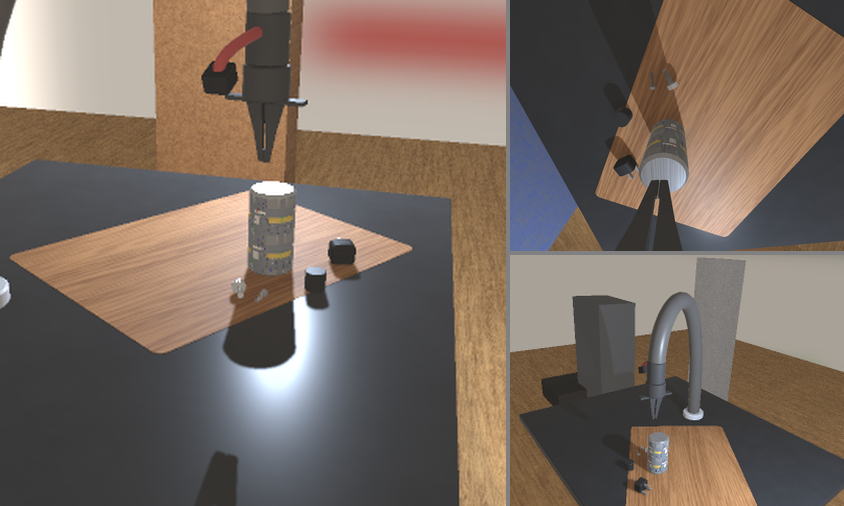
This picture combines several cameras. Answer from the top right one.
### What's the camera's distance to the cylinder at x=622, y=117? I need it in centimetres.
Approximately 27.2 centimetres.

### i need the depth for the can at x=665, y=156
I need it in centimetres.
It's about 19.3 centimetres away.

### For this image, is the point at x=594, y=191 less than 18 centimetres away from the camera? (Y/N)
N

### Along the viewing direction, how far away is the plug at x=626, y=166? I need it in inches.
Approximately 12.1 inches.

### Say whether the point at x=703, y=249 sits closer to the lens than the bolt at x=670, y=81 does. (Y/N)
N

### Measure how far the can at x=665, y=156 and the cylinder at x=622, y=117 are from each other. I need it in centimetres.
Best guess: 12.4 centimetres.

